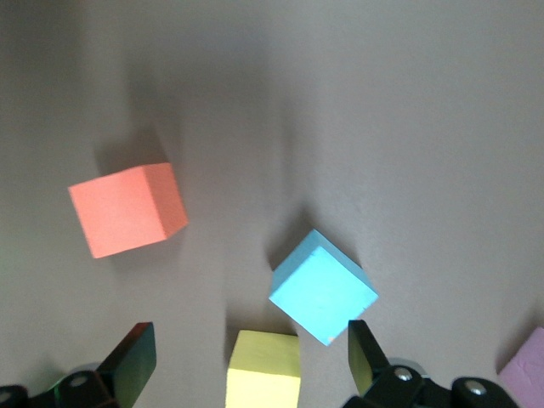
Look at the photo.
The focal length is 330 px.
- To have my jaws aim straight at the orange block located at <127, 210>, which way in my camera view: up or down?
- up
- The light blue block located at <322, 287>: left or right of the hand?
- right
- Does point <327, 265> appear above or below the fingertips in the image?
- above
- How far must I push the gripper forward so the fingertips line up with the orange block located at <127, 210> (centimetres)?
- 8.7cm
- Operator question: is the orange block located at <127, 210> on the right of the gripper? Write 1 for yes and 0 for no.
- 0
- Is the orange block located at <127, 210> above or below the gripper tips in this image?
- above
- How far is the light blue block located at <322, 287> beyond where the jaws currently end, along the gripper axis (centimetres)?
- 8.2cm
